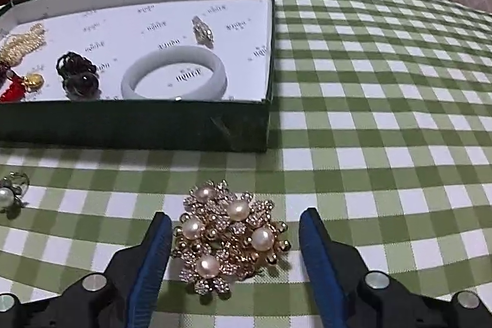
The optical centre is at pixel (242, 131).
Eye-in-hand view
What are the coordinates, in centimetres, of the small clip in a camera-centered frame with axes x right, y down, z forward? [-2.4, -8.8, 24.8]
Identify the gold pearl brooch and give its position relative to the camera as x, y, z in centimetres, using the axes x right, y down, z forward. [-0.1, 4.0, 12.5]
